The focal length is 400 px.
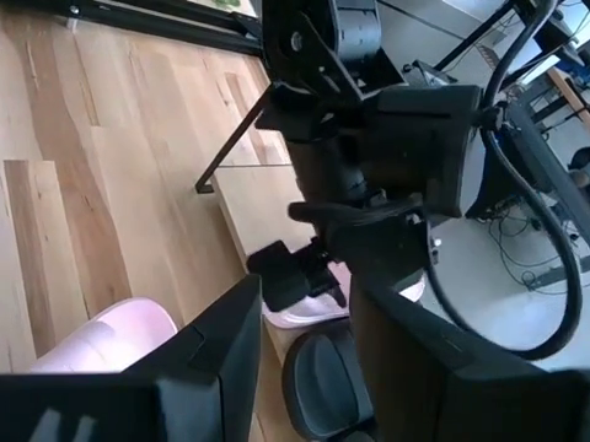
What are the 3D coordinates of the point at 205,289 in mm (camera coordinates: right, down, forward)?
(-97, 74, 426)

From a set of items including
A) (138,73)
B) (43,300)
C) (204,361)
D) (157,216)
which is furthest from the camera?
(138,73)

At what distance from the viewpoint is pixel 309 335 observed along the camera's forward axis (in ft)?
1.285

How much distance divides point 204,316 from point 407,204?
0.697 ft

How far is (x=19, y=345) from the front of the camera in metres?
0.305

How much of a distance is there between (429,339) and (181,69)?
1.917ft

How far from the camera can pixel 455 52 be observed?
3.534m

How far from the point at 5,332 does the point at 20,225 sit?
0.097 meters

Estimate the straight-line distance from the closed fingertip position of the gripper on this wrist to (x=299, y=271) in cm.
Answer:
22.2

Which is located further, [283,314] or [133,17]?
[133,17]

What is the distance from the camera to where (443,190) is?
0.252 m

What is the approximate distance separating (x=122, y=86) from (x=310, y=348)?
388 millimetres

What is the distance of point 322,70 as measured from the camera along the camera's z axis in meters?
0.277

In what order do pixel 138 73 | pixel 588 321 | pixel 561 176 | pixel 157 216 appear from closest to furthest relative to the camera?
pixel 157 216 < pixel 138 73 < pixel 561 176 < pixel 588 321

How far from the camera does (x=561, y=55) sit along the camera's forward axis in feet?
9.554

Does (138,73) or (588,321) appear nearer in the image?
(138,73)

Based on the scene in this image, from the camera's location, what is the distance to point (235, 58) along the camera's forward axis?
0.658m

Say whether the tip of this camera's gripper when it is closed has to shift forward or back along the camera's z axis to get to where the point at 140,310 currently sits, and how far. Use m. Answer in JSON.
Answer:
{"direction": "forward", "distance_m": 0.235}

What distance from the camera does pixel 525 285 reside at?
2859 millimetres

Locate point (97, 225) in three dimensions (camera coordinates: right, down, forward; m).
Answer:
(-0.198, 0.004, 0.389)

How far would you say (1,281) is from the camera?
0.318m

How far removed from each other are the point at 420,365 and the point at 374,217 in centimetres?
21.0

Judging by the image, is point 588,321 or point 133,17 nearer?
point 133,17

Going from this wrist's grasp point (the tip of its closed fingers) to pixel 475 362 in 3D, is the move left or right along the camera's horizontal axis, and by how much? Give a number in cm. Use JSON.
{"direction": "right", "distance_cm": 2.3}

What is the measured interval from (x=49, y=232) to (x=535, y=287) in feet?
10.573

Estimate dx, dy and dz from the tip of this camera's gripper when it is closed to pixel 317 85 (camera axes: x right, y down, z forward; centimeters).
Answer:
(1.1, -11.4, 17.2)

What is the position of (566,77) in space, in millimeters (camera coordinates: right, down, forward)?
(1783, -945, 2706)
